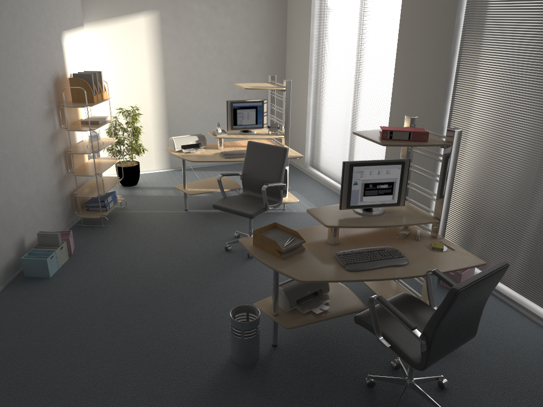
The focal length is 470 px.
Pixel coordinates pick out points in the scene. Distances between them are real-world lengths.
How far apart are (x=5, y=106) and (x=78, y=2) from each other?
193 centimetres

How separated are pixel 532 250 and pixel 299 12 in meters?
4.71

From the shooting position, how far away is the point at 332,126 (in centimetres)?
658

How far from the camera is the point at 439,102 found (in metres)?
4.52

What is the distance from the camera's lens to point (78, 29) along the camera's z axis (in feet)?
17.8

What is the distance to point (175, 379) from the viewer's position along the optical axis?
3163 mm

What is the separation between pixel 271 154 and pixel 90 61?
129 inches

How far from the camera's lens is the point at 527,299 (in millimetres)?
4027

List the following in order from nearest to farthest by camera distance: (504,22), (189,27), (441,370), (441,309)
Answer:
(441,309)
(441,370)
(504,22)
(189,27)

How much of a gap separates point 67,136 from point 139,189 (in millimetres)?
1481

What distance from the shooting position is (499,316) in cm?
388

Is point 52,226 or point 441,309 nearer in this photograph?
point 441,309

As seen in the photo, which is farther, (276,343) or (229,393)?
(276,343)

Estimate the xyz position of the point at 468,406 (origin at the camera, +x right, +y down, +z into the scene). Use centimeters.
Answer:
(125, 129, 298)

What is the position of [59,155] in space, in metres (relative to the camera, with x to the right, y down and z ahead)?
(-2.30, -0.53, 5.09)

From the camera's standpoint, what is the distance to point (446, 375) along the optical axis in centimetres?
323

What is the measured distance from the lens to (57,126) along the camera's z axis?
503cm

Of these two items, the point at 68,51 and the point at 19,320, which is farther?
the point at 68,51

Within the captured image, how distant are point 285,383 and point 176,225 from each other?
2.78m

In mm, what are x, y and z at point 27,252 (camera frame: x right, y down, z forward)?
(-2368, 476, 4560)

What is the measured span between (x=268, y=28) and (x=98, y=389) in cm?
580

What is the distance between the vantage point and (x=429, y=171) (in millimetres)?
3566

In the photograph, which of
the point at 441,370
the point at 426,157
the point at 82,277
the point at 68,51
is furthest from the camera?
the point at 68,51
